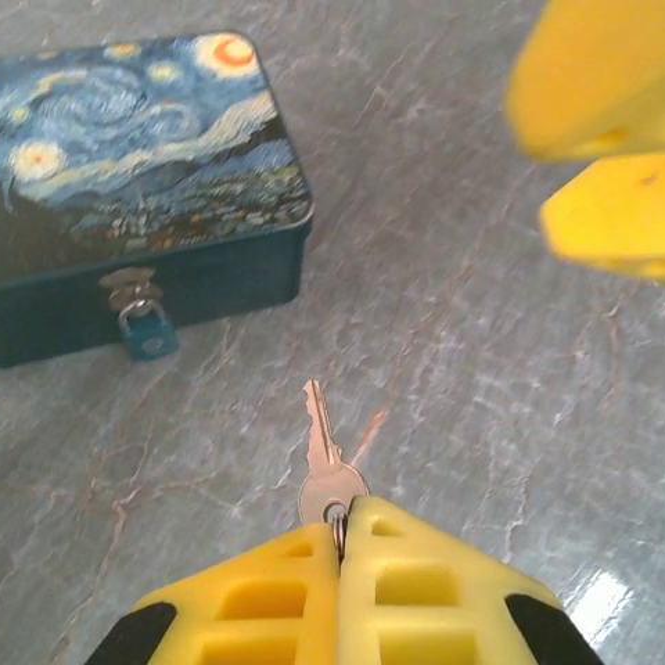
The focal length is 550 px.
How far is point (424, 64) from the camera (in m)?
0.408
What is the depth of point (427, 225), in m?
0.342
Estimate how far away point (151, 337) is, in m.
0.267
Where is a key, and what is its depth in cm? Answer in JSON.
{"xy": [333, 484], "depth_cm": 9.6}
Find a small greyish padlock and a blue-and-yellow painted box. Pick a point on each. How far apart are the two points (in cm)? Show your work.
Small greyish padlock: pixel (144, 324), depth ≈ 26.1 cm
Blue-and-yellow painted box: pixel (61, 169), depth ≈ 23.6 cm
Offset across the image ≈ 7.3 cm
Depth offset = 26.1 − 23.6 = 2.5 cm
Distance = √(offset across the image² + depth offset²) = √(7.3² + 2.5²) = 7.7 cm
